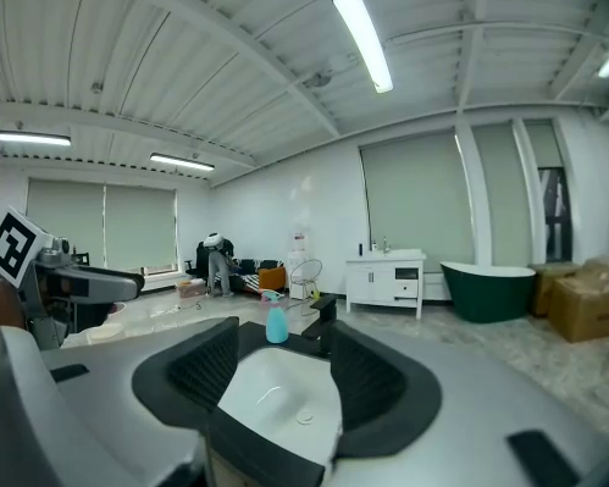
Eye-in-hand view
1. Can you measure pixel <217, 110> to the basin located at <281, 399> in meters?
2.81
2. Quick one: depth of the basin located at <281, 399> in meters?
0.48
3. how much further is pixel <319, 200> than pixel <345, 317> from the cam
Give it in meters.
0.84
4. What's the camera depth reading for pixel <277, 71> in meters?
1.29
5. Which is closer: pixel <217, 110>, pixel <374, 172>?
pixel <217, 110>
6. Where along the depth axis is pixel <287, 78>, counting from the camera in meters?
1.42
